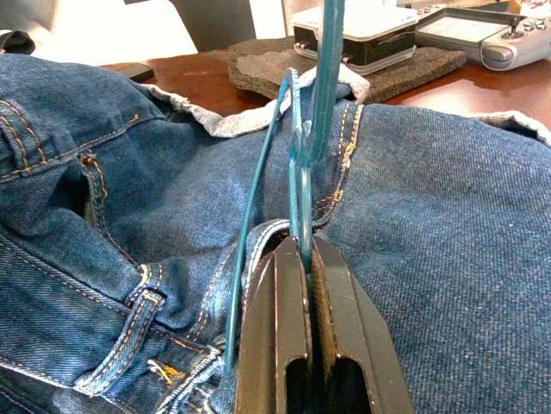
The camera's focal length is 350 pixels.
[INFO] pixel <355, 169> range from camera: 17.0 cm
[INFO] pixel <253, 212> z distance from camera: 17.3 cm
[INFO] point-to-point distance pixel <114, 333>–pixel <531, 228>: 15.4 cm
